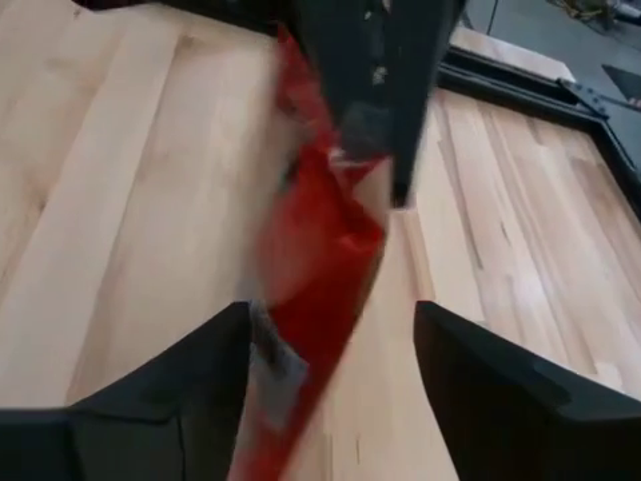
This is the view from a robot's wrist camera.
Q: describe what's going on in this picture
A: a blurry red item is in front of the camera, near a dark upright piece, with black gripper fingers showing at the bottom. behind it is a pale surface with a black frame or edge running along it, and a grey area shows in the top right corner.
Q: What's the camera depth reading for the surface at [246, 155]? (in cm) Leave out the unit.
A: 34.8
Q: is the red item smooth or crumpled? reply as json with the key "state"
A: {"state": "crumpled"}
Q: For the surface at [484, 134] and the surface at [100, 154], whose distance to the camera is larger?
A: surface at [484, 134]
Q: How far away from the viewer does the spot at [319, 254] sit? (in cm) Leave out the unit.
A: 8.0
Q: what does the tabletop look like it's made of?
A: light wood planks
